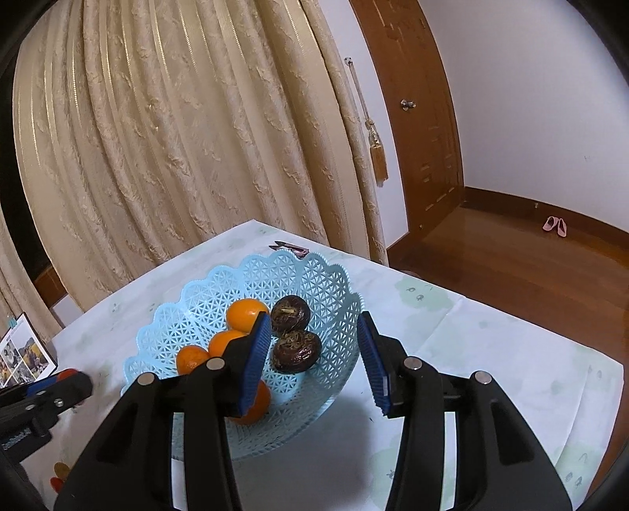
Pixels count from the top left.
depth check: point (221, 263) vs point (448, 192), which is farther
Point (448, 192) is farther.
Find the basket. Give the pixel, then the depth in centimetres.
(314, 275), 23 centimetres
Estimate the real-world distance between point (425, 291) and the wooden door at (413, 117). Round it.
Approximately 149 centimetres.
